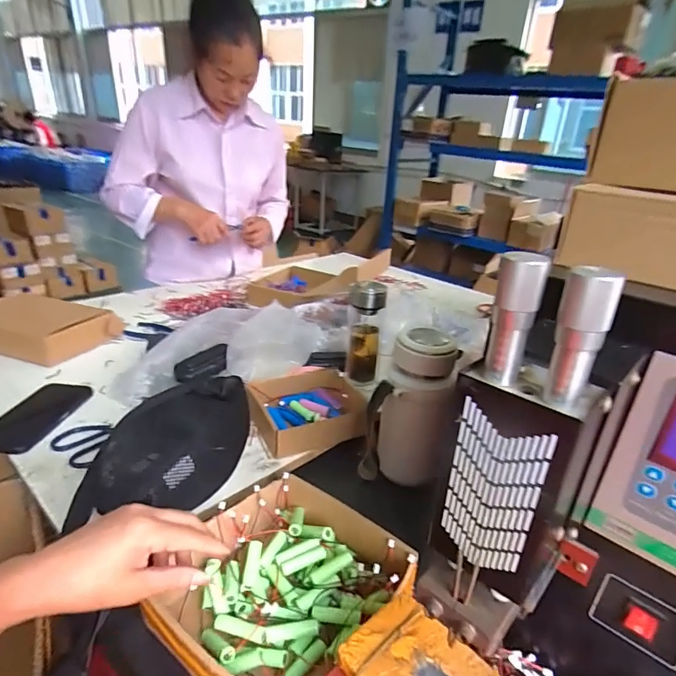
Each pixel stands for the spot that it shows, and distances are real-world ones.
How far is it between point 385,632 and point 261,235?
1.15m

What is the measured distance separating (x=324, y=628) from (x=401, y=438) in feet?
0.87

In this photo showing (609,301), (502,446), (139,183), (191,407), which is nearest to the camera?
(609,301)

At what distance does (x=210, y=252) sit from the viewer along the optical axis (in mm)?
1430

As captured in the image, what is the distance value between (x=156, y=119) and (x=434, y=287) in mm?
929

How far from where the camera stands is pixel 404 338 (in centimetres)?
58.5

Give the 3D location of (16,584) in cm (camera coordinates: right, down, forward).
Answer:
(-21.2, 16.5, 29.9)

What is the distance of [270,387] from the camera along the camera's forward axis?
0.77 m

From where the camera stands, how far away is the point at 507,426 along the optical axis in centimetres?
22.0

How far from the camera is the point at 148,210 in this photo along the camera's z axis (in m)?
1.31

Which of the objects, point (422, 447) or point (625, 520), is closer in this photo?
point (625, 520)

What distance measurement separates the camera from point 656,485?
28.3cm

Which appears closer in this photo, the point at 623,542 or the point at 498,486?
the point at 498,486

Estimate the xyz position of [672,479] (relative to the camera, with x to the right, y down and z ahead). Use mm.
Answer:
(220, 94, 275)

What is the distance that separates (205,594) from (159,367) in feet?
1.41

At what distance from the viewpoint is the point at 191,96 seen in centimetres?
133.6

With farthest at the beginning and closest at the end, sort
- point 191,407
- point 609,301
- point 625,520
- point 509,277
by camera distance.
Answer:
point 191,407 > point 625,520 > point 509,277 > point 609,301

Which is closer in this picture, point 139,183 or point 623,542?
point 623,542

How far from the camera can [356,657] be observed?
1.059 feet

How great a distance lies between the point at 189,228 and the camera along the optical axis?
126.6 cm

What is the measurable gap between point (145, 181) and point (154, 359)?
27.71 inches

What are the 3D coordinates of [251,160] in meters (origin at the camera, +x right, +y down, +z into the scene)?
(-0.255, -0.527, 1.428)

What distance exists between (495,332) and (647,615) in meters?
0.27
